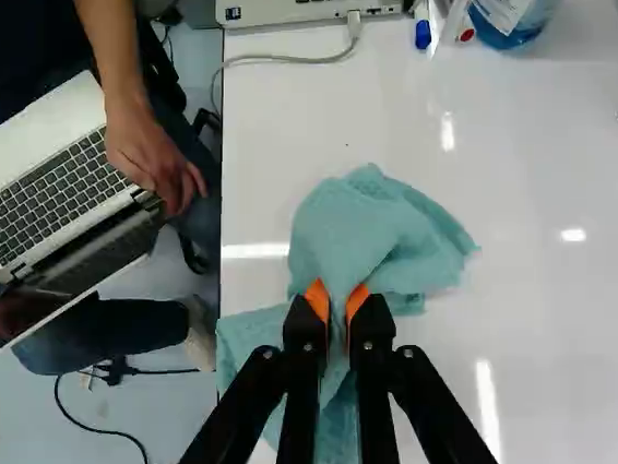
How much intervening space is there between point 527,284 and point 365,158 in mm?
201

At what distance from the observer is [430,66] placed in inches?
11.44

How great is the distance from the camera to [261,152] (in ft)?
0.948

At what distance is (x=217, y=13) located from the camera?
0.320 metres

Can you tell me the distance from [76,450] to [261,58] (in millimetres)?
1408

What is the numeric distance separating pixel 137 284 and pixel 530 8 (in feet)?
4.168

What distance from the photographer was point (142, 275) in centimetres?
106.4

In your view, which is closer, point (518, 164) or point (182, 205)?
point (518, 164)

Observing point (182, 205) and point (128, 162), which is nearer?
point (128, 162)

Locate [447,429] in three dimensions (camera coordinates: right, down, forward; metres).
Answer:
(0.048, 0.069, 0.084)

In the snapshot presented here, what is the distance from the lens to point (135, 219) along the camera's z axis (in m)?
0.448

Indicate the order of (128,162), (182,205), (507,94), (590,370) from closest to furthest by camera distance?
1. (590,370)
2. (507,94)
3. (128,162)
4. (182,205)

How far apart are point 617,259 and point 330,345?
1.005ft

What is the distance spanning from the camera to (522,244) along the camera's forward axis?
235mm

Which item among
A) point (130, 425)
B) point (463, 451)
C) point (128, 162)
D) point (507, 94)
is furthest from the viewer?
point (130, 425)

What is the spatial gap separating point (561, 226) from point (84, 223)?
63.6 centimetres

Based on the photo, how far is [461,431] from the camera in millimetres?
83

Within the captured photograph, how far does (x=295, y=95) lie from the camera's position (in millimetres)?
300

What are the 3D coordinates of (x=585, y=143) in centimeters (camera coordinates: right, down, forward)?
(29.6, -9.5, 25.0)

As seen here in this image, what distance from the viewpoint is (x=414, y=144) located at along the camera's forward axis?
272 mm

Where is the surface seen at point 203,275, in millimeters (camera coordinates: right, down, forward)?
(-397, 168, 1033)

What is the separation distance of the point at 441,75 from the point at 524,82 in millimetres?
94

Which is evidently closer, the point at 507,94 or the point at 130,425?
the point at 507,94
